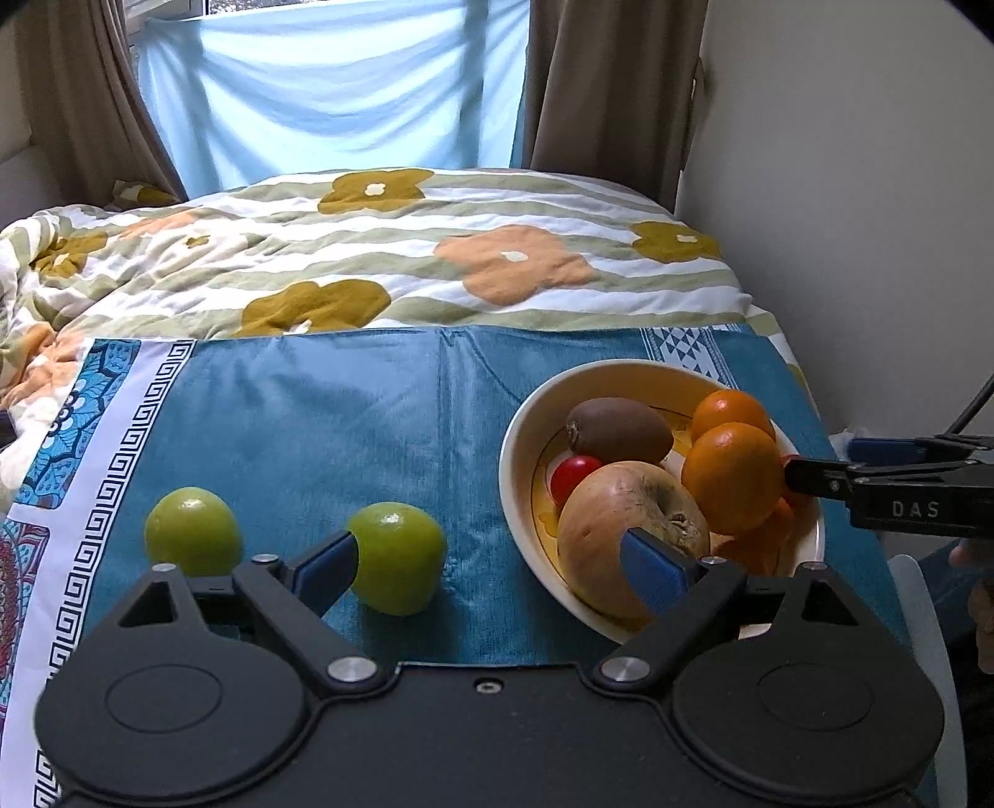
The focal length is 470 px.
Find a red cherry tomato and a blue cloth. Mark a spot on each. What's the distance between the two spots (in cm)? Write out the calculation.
Red cherry tomato: pixel (567, 470), depth ≈ 24.5 cm
Blue cloth: pixel (250, 96), depth ≈ 107.2 cm
Offset in the image plane ≈ 139.2 cm
Depth offset = 107.2 - 24.5 = 82.7 cm
Straight-line distance = √(offset in the image plane² + depth offset²) = √(139.2² + 82.7²) = 161.9 cm
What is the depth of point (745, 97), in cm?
83.4
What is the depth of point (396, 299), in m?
0.726
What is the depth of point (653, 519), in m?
0.177
